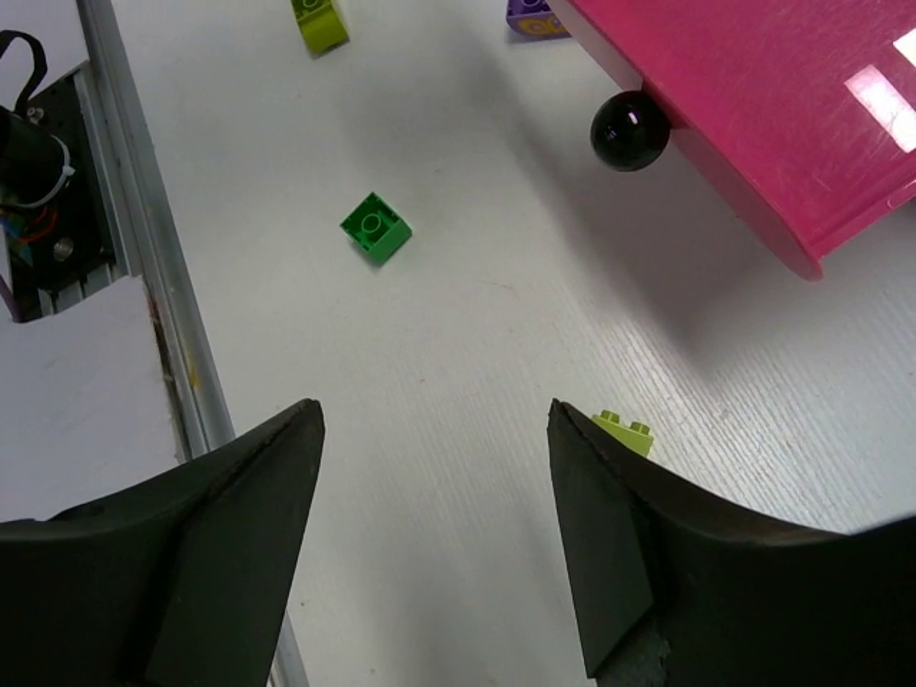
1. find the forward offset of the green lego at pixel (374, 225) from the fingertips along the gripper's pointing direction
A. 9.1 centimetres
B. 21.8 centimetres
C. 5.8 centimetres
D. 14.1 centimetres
B
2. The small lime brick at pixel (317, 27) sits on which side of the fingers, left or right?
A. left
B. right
A
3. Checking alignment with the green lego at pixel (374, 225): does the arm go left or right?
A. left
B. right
A
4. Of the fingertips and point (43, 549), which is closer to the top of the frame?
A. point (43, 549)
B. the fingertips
B
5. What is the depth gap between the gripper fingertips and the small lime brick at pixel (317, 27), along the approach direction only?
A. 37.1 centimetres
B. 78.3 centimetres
A
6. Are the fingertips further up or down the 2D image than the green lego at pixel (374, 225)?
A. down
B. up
A
